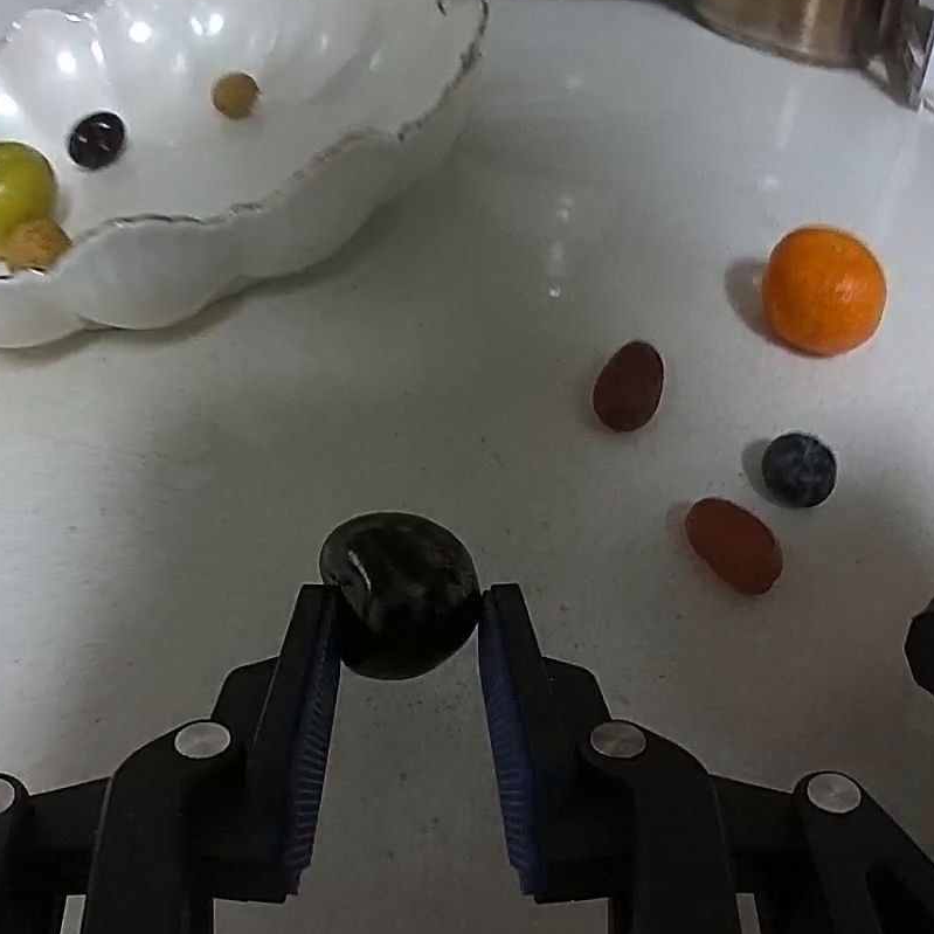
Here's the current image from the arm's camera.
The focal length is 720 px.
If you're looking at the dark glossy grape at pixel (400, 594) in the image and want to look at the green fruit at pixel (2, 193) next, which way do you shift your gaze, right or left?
Left.
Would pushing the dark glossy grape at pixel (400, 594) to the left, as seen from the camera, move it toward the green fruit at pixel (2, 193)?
Yes.
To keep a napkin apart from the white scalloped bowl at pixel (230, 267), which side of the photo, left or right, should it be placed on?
Right.
